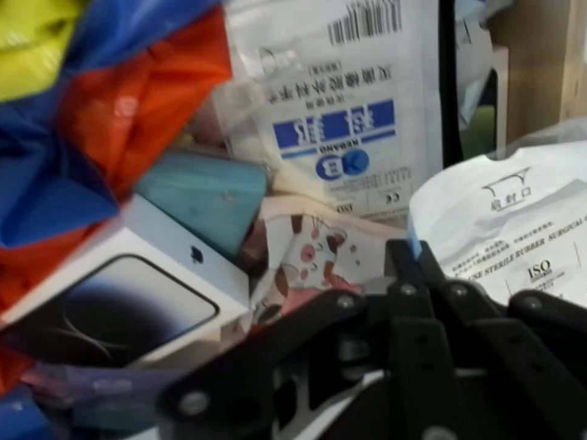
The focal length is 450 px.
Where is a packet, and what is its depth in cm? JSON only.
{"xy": [328, 107], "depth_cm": 26.5}
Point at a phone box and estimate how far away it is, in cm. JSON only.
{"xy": [145, 291], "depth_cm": 26.0}
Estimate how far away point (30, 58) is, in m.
0.18
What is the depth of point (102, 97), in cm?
21.1
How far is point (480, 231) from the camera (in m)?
0.17
